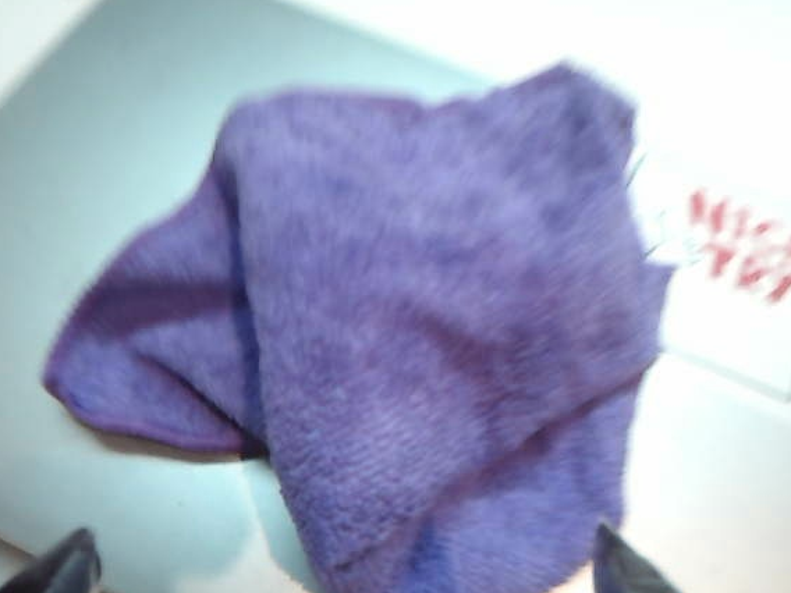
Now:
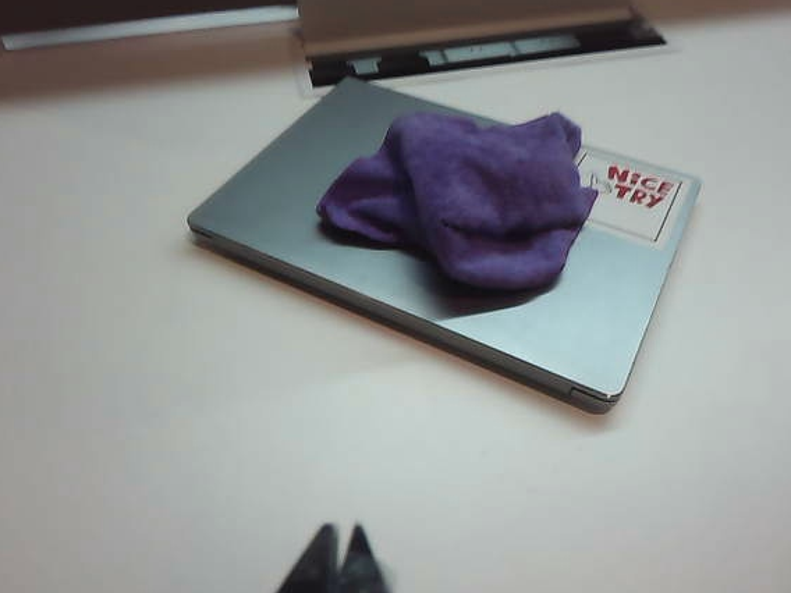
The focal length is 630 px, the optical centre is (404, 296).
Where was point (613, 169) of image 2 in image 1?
[697, 198]
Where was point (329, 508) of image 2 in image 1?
out of view
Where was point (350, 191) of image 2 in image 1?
[127, 310]
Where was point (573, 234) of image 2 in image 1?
[635, 401]
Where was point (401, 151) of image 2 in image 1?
[237, 236]
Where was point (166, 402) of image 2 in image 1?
out of view
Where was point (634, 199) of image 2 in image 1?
[742, 282]
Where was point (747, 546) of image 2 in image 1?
out of view
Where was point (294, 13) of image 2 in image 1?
out of view
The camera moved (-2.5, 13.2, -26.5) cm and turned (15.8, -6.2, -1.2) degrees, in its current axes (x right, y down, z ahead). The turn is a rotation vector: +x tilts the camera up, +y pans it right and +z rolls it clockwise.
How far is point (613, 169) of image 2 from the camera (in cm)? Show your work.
Match in image 1: (697, 198)
Lens distortion: small
With the camera's turn undone = (697, 198) rotated by (-15.8, 6.2, 1.2) degrees = (784, 380)
Shift in y = 380 - 169 = 211 px
Pixels from centre = 380 - 296 = 84 px
Depth = (focal length * move down - pixels from centre * move ahead) / shift = (630 * 13.2 - 84 * (-26.5)) / 211 = (8316 - (-2226)) / 211 = 10542 / 211 = 50.0 cm
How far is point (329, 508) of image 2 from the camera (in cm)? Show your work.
Match in image 1: out of view, so can't triangulate
Depth by eye: about 34.2 cm
